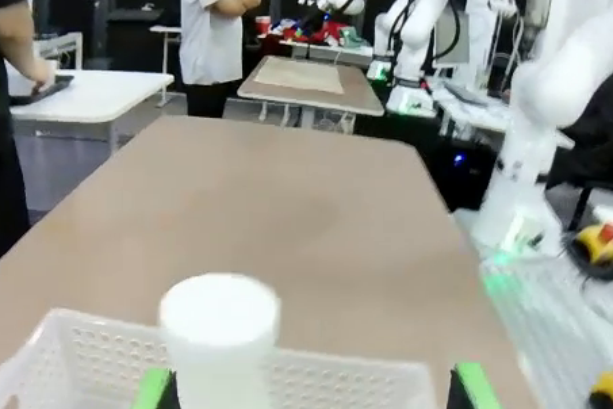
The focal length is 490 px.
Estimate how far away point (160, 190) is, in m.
0.72
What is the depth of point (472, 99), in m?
2.41
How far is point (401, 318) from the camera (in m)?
0.52
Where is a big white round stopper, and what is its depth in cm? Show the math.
Position in the image: (214, 314)
Opposite edges: (160, 321), (278, 312)
Size in the image = sqrt((278 - 160)^2 + (321 - 312)^2) = 118 px
Real size ≈ 5.0 cm
Depth = focal length * real size / size in the image = 490 * 5.0 / 118 = 20.8 cm
